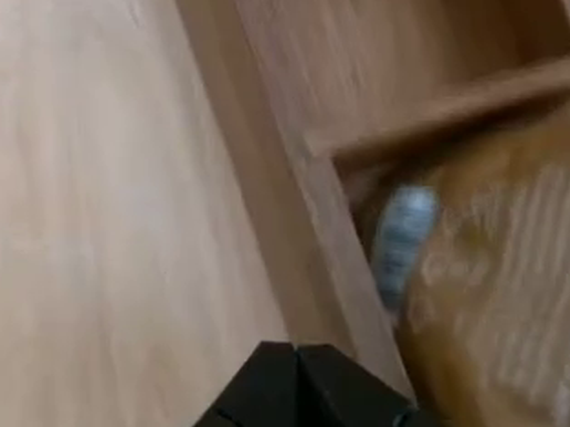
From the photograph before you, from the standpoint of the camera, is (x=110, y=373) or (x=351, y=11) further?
(x=351, y=11)

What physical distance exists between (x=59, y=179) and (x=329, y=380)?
0.099 m

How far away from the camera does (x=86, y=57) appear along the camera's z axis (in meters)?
0.158

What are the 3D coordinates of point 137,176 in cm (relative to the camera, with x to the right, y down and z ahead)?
(-3.9, -1.0, 15.6)

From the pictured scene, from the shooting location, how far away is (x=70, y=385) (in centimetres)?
14.3

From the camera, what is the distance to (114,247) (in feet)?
0.497

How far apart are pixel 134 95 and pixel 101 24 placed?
0.071ft

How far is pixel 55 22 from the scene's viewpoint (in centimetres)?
15.8

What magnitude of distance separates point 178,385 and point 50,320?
0.037m

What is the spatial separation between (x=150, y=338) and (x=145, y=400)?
0.016m

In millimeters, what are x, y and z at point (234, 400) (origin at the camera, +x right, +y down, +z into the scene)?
(-7, 25, 76)

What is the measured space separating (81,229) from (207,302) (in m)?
0.038

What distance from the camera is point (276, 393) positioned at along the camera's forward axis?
0.079 m

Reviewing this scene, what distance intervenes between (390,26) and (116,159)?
0.083 metres

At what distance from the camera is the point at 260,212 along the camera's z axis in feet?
0.513

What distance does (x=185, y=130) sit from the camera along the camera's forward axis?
0.161 m

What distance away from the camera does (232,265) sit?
0.158 metres

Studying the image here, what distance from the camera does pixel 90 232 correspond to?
0.151m

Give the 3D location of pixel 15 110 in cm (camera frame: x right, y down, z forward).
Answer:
(-7.1, -2.7, 15.1)

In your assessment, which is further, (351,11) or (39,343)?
(351,11)
